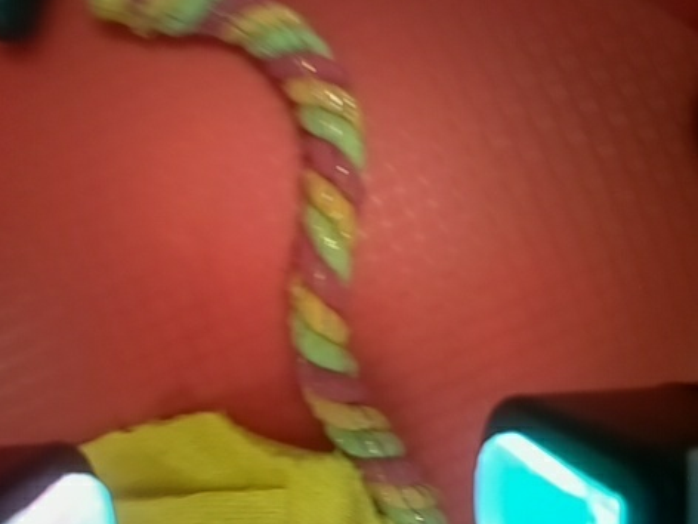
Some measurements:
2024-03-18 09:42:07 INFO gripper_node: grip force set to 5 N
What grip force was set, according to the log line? 5 N
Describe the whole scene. A twisted, multicoloured cord curves down across a red surface, with a yellow item at the bottom edge. Dark parts with bright cyan areas, probably the gripper's fingers, show in the lower corners.
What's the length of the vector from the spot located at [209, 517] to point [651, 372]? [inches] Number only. 6.2
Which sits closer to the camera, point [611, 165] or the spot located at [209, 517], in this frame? spot located at [209, 517]
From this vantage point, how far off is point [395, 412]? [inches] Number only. 6.5
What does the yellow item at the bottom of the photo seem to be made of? It seems to be made of fabric.
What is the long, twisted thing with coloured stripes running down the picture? It looks like a twisted rope or cord with strands of several colours.
